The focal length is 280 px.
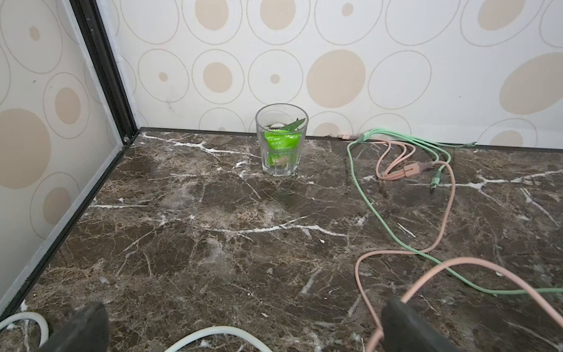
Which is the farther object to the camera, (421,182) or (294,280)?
(421,182)

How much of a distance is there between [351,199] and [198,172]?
0.839ft

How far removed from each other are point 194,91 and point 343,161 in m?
0.32

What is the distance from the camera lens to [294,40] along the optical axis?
479mm

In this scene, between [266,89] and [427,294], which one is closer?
[427,294]

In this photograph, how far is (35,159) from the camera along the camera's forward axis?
0.37 metres

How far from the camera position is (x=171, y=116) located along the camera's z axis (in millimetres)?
575

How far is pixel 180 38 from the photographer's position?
473mm

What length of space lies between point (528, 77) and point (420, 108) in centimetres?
16.3

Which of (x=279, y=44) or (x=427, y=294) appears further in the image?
(x=279, y=44)

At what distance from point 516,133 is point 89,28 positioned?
2.642ft

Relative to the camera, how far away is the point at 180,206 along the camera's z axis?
1.362 feet

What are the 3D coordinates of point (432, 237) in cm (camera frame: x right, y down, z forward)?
(19.9, 7.6, 40.9)

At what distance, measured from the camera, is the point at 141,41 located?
0.47 meters

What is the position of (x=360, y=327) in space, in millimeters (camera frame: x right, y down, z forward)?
(81, 150, 320)

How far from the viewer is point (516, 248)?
0.41 meters

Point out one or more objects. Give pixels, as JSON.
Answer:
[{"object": "white cord", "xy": [220, 329]}]

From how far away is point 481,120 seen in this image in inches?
22.55
